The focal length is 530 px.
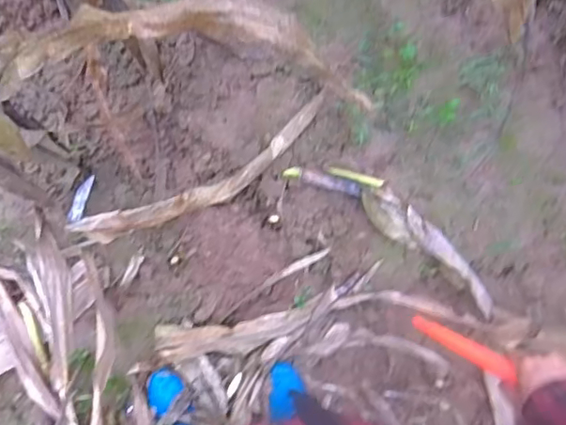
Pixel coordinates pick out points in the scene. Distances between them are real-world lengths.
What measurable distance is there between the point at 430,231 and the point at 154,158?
2.157 ft

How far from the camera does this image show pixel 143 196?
1243 millimetres

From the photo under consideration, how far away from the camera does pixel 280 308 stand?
3.996 ft

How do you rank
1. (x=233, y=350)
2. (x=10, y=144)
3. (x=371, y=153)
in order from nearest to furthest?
(x=10, y=144)
(x=233, y=350)
(x=371, y=153)

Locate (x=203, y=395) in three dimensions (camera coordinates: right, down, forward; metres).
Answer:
(-0.174, 0.397, 1.155)

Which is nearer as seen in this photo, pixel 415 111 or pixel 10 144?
pixel 10 144

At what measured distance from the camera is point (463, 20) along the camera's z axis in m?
1.34

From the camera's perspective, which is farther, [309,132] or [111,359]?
[309,132]

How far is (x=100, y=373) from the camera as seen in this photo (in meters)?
1.12

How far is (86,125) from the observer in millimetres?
1238

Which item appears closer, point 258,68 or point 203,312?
point 203,312

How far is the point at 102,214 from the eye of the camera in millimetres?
1195

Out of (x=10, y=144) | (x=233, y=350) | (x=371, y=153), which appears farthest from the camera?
(x=371, y=153)

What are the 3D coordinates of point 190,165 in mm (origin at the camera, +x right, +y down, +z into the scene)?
(-221, -113, 1264)

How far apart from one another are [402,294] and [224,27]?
0.75 metres

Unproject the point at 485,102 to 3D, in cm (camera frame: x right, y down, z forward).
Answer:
(49.1, -26.5, 129.8)

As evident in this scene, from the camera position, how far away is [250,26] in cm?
59.2

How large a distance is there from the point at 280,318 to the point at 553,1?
1.02m

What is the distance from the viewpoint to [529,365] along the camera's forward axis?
1.779 feet

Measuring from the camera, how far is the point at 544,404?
48.5cm

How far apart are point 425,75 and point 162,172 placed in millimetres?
702

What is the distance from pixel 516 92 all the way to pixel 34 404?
1333 mm

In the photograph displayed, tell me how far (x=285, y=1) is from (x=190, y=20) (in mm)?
834
